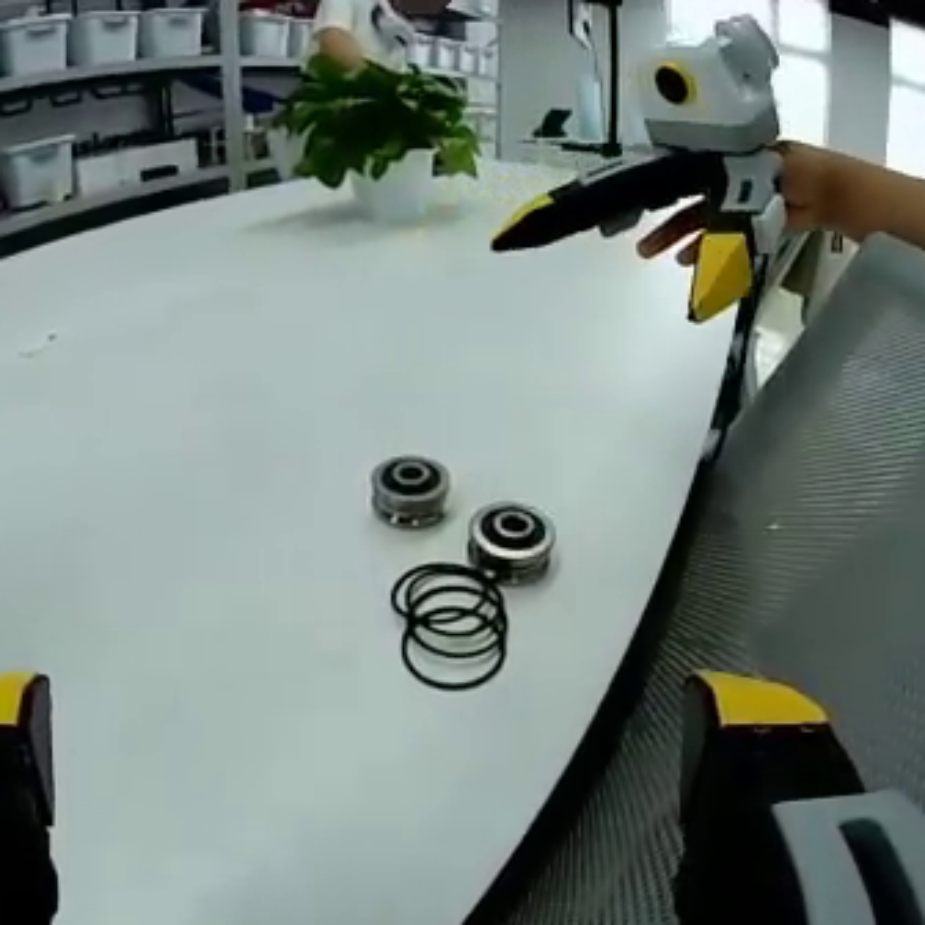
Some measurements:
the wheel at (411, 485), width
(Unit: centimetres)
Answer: about 3.8 centimetres
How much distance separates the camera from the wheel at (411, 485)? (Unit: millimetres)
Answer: about 298 millimetres
